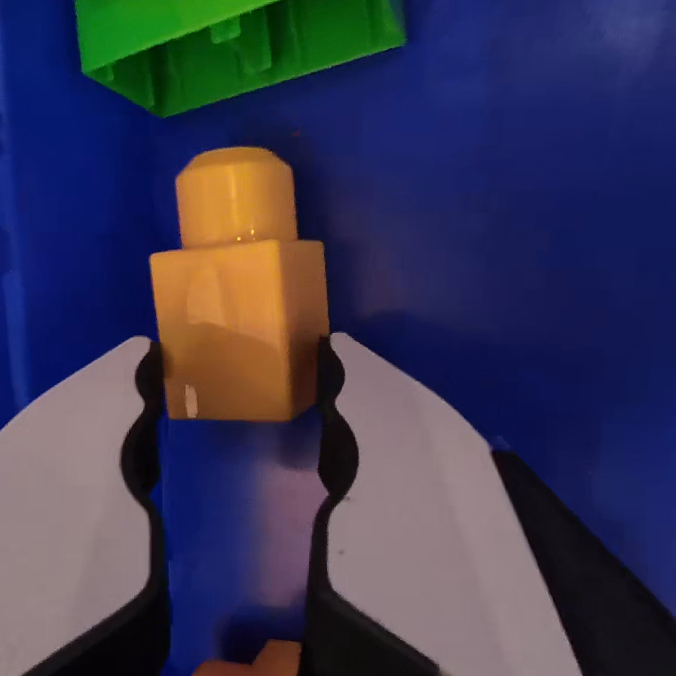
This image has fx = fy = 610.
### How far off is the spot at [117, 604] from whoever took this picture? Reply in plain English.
The spot at [117, 604] appears at a camera distance of 0.064 m.

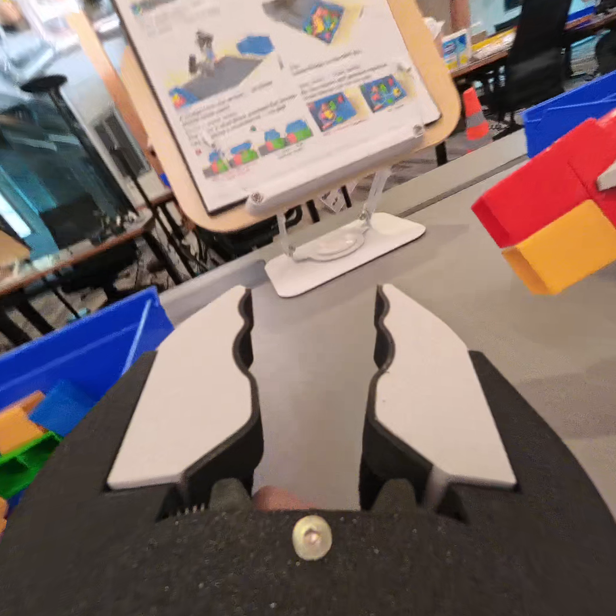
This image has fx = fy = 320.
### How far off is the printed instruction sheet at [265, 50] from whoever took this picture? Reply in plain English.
The printed instruction sheet at [265, 50] appears at a camera distance of 0.363 m.

